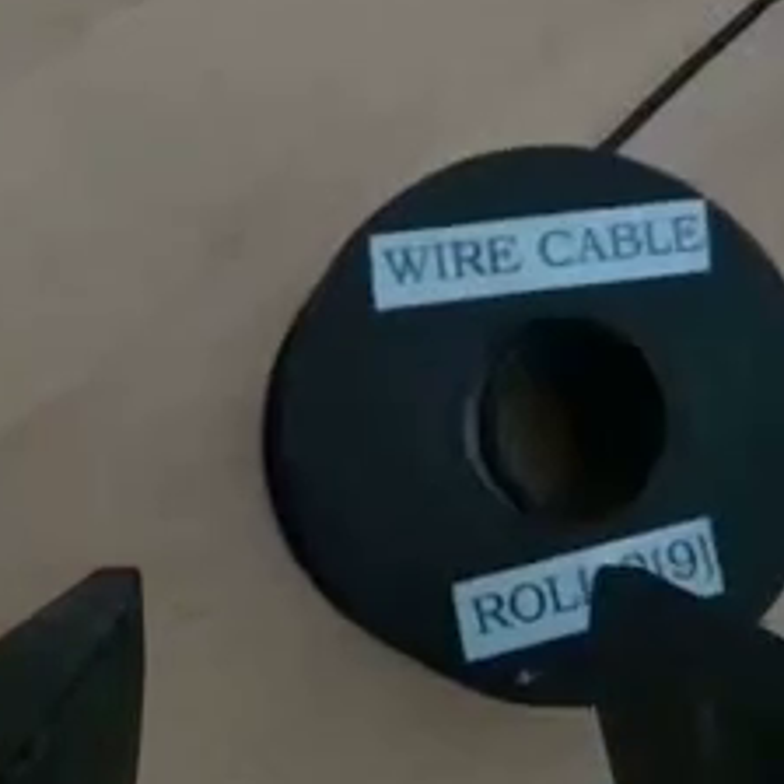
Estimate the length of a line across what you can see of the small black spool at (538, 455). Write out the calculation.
True span ≈ 6.6 cm
Edges: (422, 660), (691, 189)
Apparent span = √((691 − 422)² + (660 − 189)²) = 542 px
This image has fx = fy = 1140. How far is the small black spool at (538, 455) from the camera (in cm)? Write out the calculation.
Distance from the camera = focal length × true span ÷ apparent span = 1140 × 6.6 ÷ 542 = 13.9 cm
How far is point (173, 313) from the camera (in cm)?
16.7
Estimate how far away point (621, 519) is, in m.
0.133
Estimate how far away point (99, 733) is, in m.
0.086
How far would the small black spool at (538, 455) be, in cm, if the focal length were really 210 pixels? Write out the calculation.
Distance from the camera = focal length × true span ÷ apparent span = 210 × 6.6 ÷ 542 = 2.6 cm
